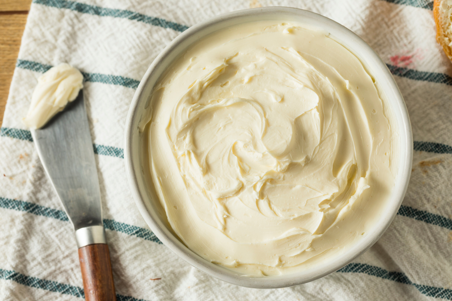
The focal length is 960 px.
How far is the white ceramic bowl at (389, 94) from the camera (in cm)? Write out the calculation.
Edge pixels: (123, 146), (414, 146)
Physical span ≈ 14.9 cm
Apparent span = 414 - 123 = 291 px
Distance = focal length * physical span / apparent span = 960 * 14.9 / 291 = 49.2 cm
